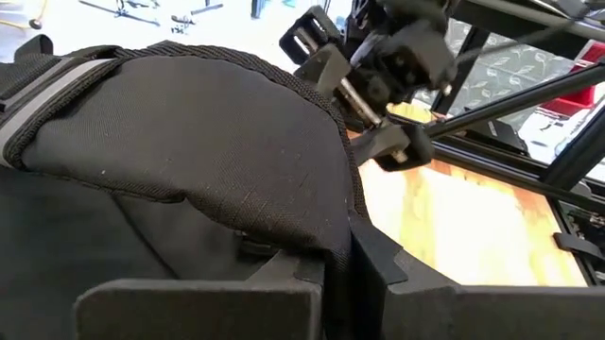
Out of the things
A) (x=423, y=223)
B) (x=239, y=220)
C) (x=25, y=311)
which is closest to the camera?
(x=239, y=220)

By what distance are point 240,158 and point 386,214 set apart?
33.7cm

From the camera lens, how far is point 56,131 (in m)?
0.09

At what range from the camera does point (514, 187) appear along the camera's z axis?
501 millimetres

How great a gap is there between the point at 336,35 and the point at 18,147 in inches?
9.54

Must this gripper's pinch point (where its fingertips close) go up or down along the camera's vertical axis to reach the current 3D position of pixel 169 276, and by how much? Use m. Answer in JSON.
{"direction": "down", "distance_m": 0.071}

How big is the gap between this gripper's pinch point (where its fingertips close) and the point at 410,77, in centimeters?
21.2

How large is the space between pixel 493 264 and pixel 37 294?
450mm

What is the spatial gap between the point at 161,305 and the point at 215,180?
0.156 ft

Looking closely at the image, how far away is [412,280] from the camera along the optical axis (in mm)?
59

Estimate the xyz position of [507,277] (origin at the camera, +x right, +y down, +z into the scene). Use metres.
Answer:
(0.232, 0.119, 0.348)

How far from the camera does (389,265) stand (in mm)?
65

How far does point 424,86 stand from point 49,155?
0.27 m

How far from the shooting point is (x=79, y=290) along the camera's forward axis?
243mm

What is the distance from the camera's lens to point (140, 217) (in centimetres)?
29.3

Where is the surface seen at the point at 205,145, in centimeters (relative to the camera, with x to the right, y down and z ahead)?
(-2.8, -0.8, 8.6)

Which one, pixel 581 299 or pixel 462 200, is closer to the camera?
pixel 581 299

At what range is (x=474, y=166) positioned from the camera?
0.52m

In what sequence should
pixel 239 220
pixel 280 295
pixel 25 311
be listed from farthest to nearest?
pixel 25 311 → pixel 239 220 → pixel 280 295

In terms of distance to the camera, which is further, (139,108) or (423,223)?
(423,223)

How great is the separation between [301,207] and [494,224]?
43.3 cm

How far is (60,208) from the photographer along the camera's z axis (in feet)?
0.92

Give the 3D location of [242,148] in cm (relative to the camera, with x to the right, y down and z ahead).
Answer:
(-1.8, -0.7, 8.7)

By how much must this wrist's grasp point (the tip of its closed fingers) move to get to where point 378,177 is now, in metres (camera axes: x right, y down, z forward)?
(0.099, -0.014, 0.345)

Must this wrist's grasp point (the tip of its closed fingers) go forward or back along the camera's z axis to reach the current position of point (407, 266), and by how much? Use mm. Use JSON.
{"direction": "back", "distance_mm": 44}

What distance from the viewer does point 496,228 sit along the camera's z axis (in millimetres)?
414
